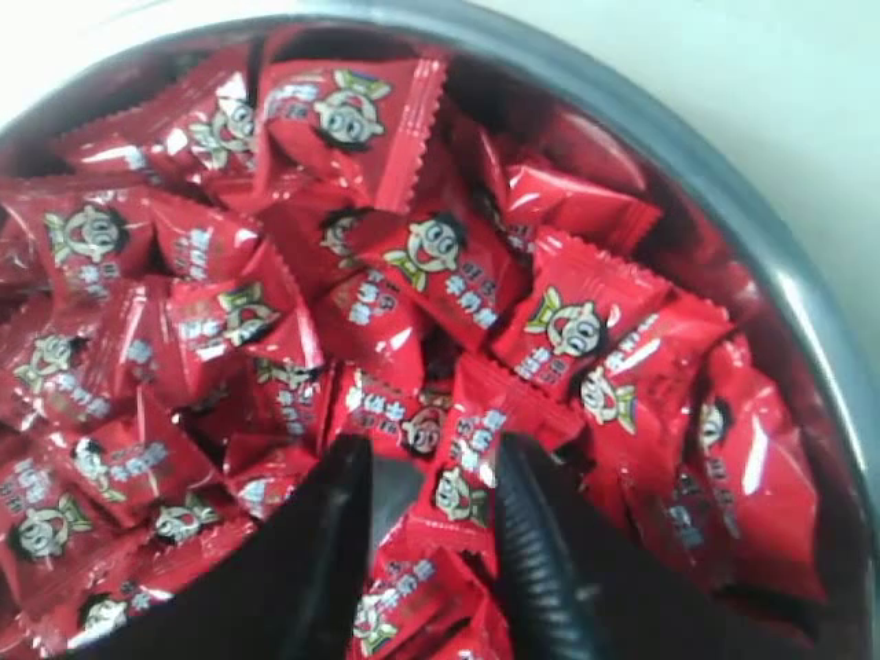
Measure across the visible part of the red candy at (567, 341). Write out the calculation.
Physical size ≈ 3.3 cm
Edge pixels: (546, 390), (607, 253)
Size in pixels = √((607 − 546)² + (390 − 253)²) = 150 px
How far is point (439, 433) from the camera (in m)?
0.15
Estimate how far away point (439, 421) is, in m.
0.15
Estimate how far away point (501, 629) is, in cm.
14.6
